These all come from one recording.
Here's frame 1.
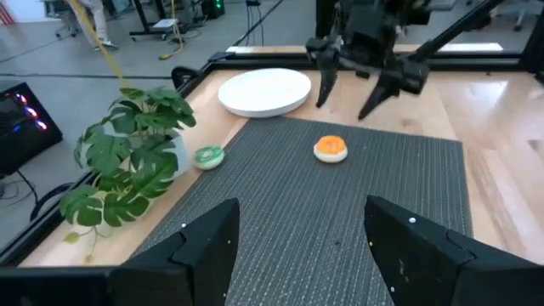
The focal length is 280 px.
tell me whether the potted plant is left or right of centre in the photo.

left

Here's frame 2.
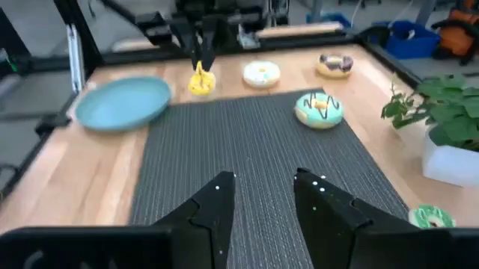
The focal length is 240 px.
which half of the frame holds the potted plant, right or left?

right

